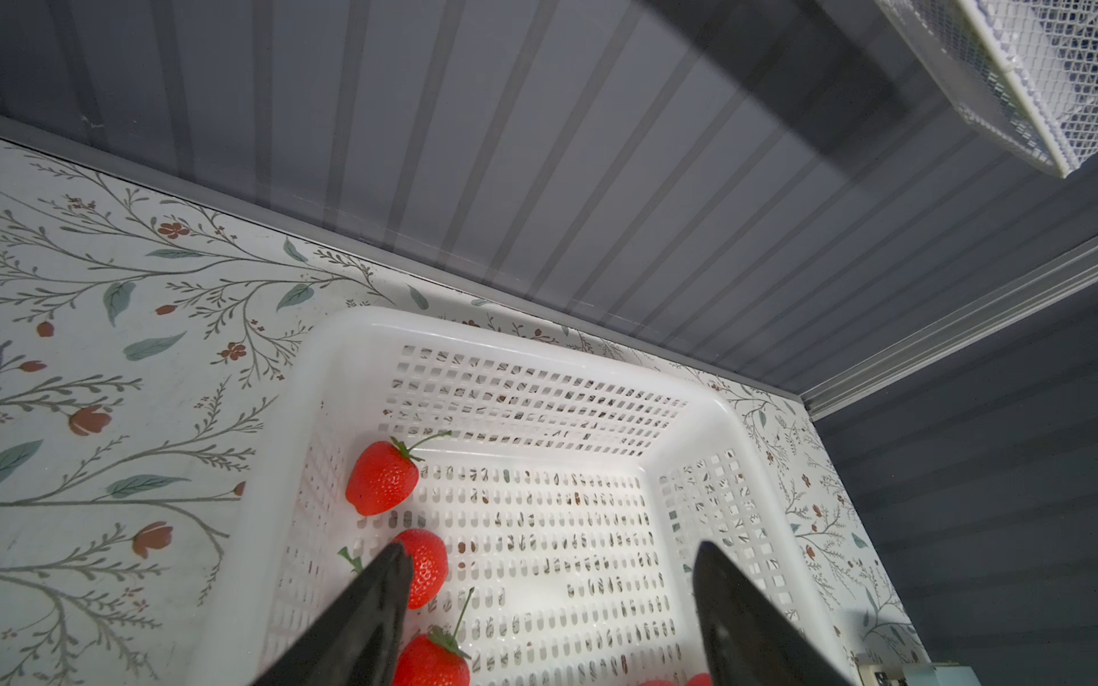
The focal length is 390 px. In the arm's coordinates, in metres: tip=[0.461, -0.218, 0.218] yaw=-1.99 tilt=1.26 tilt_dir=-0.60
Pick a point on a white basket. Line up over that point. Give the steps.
White basket: at (596, 465)
Going straight down, the gripper lands at: (382, 650)
Error right in the picture: about 0.158 m
Error up in the picture: about 0.142 m
Picture right, in the arm's axes = (cos(yaw), sin(yaw)) = (cos(-1.99), sin(-1.99)) = (-0.407, -0.913)
Picture up, in the arm's axes = (-sin(yaw), cos(yaw)) = (0.913, -0.407)
Move = error right * picture right + error up * picture up = 0.158 * (-0.407, -0.913) + 0.142 * (0.913, -0.407) = (0.065, -0.202) m
Goal = tip + move = (0.461, -0.218) + (0.065, -0.202) = (0.526, -0.420) m
Distance to move = sqrt(0.065^2 + (-0.202)^2) = 0.212 m
Lined up to begin with (within 0.02 m)? 0.212 >= 0.02, so no
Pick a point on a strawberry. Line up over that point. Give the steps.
Strawberry: at (383, 482)
Going straight down, the gripper lands at: (382, 650)
Error right in the picture: about -0.028 m
Error up in the picture: about 0.076 m
Picture right, in the arm's axes = (cos(yaw), sin(yaw)) = (cos(-1.99), sin(-1.99)) = (-0.407, -0.913)
Picture up, in the arm's axes = (-sin(yaw), cos(yaw)) = (0.913, -0.407)
Move = error right * picture right + error up * picture up = -0.028 * (-0.407, -0.913) + 0.076 * (0.913, -0.407) = (0.081, -0.005) m
Goal = tip + move = (0.461, -0.218) + (0.081, -0.005) = (0.542, -0.223) m
Distance to move = sqrt(0.081^2 + (-0.005)^2) = 0.081 m
Lined up to begin with (within 0.02 m)? 0.081 >= 0.02, so no
